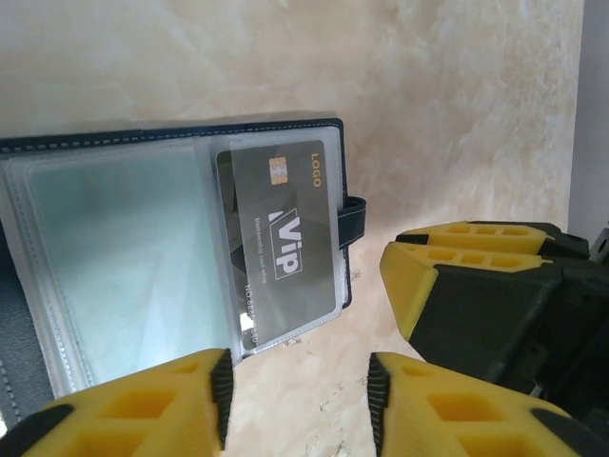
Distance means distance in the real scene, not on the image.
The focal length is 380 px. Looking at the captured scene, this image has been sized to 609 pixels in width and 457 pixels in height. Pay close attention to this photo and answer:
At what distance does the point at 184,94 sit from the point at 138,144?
28 millimetres

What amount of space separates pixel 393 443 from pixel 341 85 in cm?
17.0

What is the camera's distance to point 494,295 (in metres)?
0.127

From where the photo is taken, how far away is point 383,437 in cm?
8.1

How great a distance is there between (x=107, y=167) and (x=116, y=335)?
2.23 inches

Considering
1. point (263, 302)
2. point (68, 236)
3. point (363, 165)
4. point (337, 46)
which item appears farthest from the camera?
point (363, 165)

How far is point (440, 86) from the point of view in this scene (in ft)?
0.841

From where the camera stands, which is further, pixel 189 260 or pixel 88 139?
pixel 189 260

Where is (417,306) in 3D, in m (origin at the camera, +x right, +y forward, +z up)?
(0.046, 0.145, -0.029)

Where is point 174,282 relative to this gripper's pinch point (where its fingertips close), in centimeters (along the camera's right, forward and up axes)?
(-4.7, 4.5, 1.6)

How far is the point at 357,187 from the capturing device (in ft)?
0.699

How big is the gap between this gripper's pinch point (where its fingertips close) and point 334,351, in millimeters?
131

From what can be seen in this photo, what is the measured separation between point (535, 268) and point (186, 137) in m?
0.134

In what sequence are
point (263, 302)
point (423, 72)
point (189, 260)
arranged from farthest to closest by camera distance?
point (423, 72), point (263, 302), point (189, 260)

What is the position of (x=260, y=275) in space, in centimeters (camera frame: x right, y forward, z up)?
(-1.6, 16.3, -1.9)

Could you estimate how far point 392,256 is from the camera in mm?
166

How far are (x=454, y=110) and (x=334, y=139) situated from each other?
5.42 inches

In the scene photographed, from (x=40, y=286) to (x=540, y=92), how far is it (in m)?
0.454

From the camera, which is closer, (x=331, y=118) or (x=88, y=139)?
(x=88, y=139)

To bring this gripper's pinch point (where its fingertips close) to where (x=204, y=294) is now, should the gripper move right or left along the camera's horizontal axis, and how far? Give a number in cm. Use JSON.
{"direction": "left", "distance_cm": 3.8}

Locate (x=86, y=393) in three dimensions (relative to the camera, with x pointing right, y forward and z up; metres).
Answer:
(-0.039, 0.068, -0.030)

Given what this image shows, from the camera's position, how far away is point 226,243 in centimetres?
15.0

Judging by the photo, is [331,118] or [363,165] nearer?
[331,118]

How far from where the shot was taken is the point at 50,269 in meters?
0.112

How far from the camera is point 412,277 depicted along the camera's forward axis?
0.485 ft

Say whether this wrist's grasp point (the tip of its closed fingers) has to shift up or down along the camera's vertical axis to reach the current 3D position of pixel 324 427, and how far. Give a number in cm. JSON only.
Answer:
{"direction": "down", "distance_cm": 8.2}

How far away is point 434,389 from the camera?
7.0 centimetres
